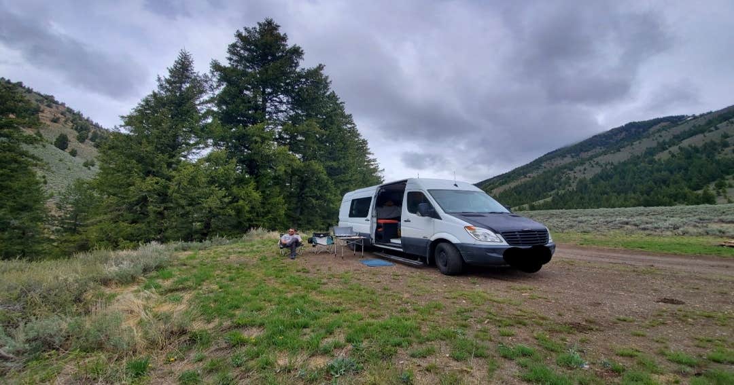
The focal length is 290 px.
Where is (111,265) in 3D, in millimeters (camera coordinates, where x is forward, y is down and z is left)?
(6590, 1664, 5785)

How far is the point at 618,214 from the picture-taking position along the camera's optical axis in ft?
108

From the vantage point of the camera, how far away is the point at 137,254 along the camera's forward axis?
25.6ft

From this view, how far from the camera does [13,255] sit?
810 inches

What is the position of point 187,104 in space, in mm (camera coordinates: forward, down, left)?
(20719, -6248, 12812)

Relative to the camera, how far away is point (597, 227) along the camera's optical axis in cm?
2320

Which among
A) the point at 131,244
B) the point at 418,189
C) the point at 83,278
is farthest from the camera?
the point at 131,244

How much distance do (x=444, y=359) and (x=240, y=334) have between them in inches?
89.2

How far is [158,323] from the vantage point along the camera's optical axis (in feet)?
11.3

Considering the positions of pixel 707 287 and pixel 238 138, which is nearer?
pixel 707 287

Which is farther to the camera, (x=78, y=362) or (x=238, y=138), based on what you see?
(x=238, y=138)

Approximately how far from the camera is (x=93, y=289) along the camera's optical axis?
5.14 meters

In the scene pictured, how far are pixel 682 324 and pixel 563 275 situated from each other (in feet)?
10.3

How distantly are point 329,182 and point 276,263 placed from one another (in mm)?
15536

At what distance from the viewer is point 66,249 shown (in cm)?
2191

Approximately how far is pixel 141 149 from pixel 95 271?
1573 cm

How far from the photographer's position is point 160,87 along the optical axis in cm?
2119

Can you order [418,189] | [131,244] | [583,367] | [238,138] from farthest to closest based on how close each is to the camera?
[238,138]
[131,244]
[418,189]
[583,367]

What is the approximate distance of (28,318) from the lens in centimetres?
389

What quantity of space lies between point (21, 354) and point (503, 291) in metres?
6.46

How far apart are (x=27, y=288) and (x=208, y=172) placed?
47.7 feet

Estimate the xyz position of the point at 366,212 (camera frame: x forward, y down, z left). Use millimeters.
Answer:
(10172, 690, 12)

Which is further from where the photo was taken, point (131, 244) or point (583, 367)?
point (131, 244)
